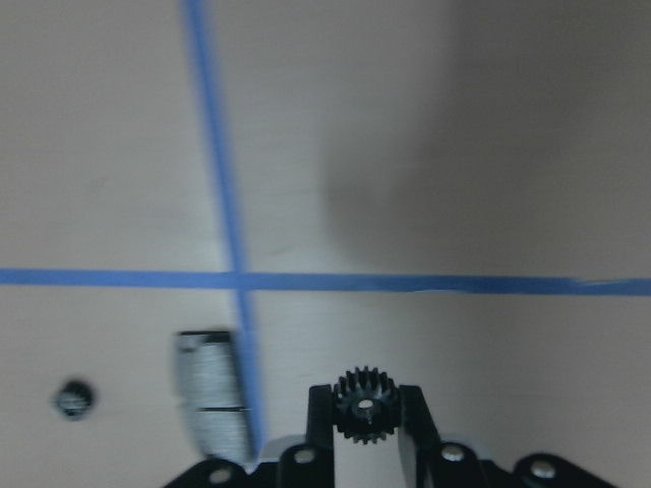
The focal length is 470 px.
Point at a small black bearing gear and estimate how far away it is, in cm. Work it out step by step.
Location: (367, 395)
Opposite edges: (365, 367), (368, 440)
Apparent span = √((368 − 365)² + (440 − 367)²) = 73 px
Actual span ≈ 2.2 cm
Depth = focal length × actual span / apparent span = 470 × 2.2 / 73 = 14.2 cm
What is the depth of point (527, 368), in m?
0.261
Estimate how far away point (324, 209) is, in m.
0.242
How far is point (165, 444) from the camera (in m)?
0.295
